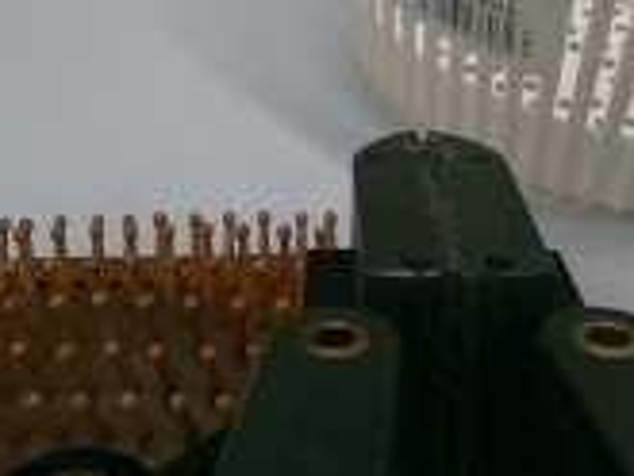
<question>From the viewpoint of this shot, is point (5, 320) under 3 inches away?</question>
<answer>No.</answer>
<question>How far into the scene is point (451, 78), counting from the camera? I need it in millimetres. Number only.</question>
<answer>199</answer>
